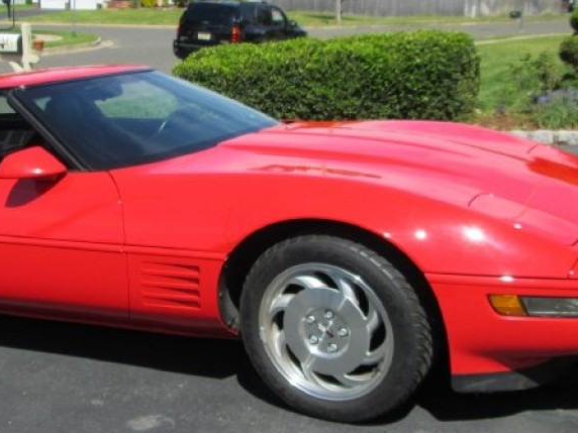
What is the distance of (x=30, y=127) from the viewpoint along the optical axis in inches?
166

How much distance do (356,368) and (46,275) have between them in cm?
146

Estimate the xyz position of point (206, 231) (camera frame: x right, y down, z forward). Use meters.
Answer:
(-0.34, 0.06, 3.66)

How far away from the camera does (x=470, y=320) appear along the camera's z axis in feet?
10.7

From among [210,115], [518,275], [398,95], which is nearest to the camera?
[518,275]

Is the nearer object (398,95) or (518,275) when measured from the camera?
(518,275)

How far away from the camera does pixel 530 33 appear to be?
35429mm

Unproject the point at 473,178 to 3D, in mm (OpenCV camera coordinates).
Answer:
(729, -153, 3673)

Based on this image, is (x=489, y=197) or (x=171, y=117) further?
(x=171, y=117)

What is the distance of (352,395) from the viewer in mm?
3534

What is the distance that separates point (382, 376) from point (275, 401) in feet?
1.89

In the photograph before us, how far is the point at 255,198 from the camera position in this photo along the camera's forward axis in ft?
11.8

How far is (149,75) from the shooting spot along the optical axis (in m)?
5.02

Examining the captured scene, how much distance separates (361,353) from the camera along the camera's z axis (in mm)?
3483

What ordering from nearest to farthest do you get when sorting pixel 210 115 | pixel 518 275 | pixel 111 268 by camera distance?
pixel 518 275 → pixel 111 268 → pixel 210 115

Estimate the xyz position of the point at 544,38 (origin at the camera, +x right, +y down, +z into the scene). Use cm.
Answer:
(825, -579, 3024)

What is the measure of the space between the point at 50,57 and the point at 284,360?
71.9ft

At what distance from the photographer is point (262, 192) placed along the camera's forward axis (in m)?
3.59

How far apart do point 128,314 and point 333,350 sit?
950 millimetres

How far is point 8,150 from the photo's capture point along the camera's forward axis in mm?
4592

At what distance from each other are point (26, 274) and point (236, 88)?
21.6ft

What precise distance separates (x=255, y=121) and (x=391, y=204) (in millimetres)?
1571

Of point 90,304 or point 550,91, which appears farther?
point 550,91
